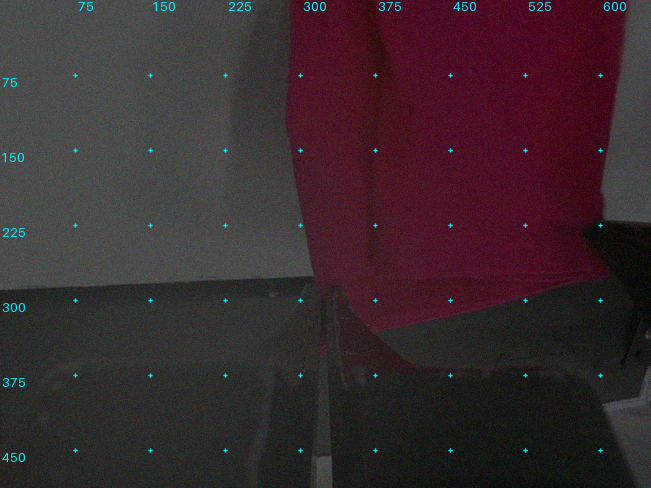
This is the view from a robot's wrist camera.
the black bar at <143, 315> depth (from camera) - 19.7 cm
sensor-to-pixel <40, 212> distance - 17.1 cm
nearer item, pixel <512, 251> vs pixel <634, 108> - pixel <512, 251>
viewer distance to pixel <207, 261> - 20.0 cm
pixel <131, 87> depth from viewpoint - 16.5 cm
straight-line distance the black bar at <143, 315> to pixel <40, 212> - 6.5 cm
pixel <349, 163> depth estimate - 16.3 cm
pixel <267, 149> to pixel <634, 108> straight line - 22.9 cm
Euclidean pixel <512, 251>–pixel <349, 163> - 9.2 cm
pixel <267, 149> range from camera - 18.9 cm
